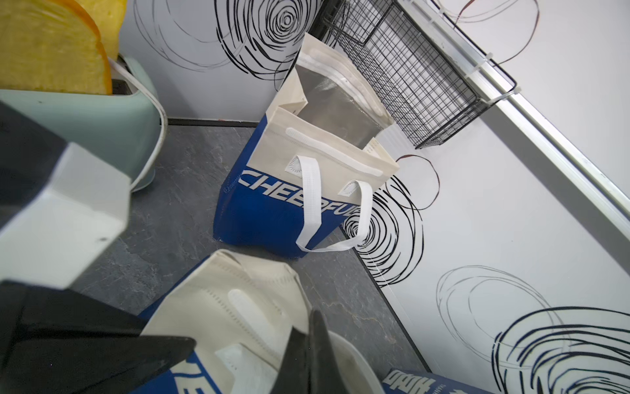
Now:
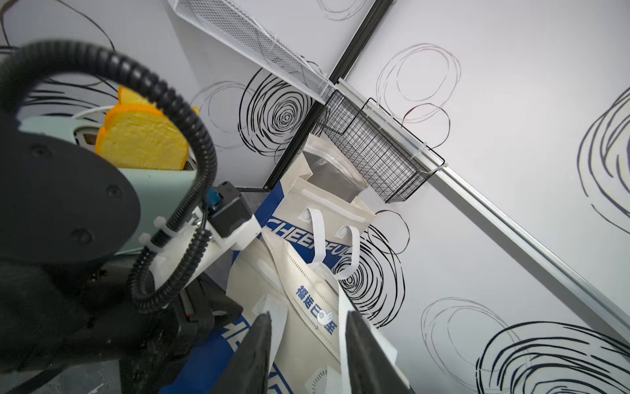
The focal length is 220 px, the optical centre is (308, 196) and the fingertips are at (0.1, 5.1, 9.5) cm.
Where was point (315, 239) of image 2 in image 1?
[306, 200]
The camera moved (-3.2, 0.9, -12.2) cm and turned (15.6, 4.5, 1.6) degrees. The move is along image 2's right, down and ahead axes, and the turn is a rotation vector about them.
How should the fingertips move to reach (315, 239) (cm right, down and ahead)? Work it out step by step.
Same point in image 1: (306, 200)
Lens distortion: small
With the camera's turn undone = (306, 200) rotated by (-15.6, -4.5, -1.6) degrees = (289, 262)
Parallax in x = 289 − 315 = -26 px
Pixels from centre = 289 − 308 = -19 px
Depth = (focal length × move right − pixels from centre × move ahead) ÷ parallax = (220 × (-3.2) − (-19) × (-12.2)) ÷ (-26) = (-704 − 231.8) ÷ (-26) = -935.8 ÷ (-26) = 36.0 cm
Right of the camera ≈ 1.1 cm
Down from the camera ≈ 6.6 cm
From the fingertips = (right, down, depth) − fingertips = (1.1, 6.6, 36.0) − (0.1, 5.1, 9.5) = (1.0, 1.5, 26.5) cm
Would the fingertips close on that exact spot? no
